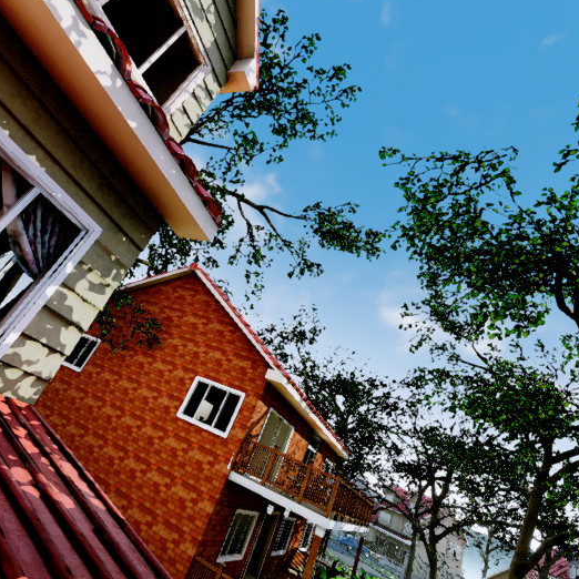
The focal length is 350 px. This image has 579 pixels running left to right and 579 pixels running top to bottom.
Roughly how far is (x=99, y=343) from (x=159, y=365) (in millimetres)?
3297

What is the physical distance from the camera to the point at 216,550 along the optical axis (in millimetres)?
10388

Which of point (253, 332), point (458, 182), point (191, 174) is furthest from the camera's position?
point (253, 332)

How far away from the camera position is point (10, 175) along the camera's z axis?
2693mm

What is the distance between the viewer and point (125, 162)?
3302mm

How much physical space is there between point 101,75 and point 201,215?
5.06 feet

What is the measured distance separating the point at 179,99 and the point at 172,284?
38.8ft

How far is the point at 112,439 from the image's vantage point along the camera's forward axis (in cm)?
1174

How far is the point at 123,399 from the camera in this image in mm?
12456

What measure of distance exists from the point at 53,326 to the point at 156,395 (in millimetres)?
9985

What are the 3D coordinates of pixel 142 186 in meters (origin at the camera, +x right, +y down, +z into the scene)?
(-1.51, -1.06, 3.56)

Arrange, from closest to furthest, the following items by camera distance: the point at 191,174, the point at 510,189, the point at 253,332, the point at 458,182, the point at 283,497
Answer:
the point at 191,174, the point at 510,189, the point at 458,182, the point at 283,497, the point at 253,332

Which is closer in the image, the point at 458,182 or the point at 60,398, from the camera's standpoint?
the point at 458,182

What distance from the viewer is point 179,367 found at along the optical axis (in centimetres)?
1255

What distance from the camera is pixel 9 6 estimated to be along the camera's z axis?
2.26 meters

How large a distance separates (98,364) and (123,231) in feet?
39.8

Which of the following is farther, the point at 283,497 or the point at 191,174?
the point at 283,497

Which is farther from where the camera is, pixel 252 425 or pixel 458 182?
pixel 252 425

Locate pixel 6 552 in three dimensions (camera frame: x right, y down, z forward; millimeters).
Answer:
(-1141, 1055, 1435)

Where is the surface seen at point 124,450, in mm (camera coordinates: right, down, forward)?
(-5287, 5136, 11399)

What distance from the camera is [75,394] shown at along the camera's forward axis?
13158 millimetres

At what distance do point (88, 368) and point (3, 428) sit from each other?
510 inches

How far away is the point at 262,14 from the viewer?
10.2 m
